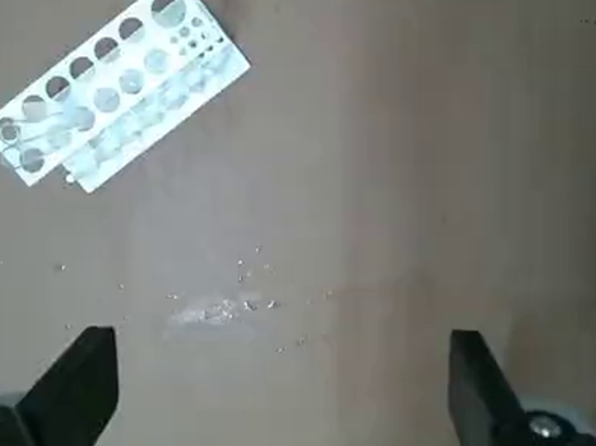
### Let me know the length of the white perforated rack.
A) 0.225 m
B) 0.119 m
A)

